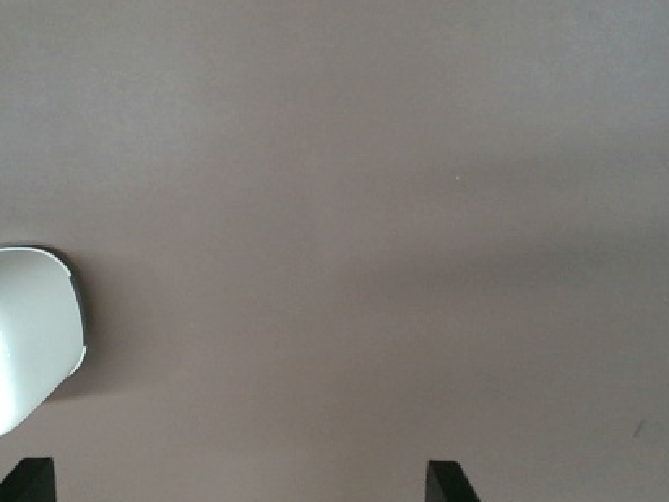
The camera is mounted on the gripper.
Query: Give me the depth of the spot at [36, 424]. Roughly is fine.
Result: It's roughly 61 cm from the lens.
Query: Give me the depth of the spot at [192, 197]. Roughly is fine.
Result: It's roughly 58 cm from the lens.
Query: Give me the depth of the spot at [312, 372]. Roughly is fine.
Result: It's roughly 62 cm from the lens.
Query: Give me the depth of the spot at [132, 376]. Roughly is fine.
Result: It's roughly 61 cm from the lens.
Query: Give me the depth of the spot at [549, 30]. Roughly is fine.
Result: It's roughly 57 cm from the lens.
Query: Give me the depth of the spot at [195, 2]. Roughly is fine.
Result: It's roughly 55 cm from the lens.
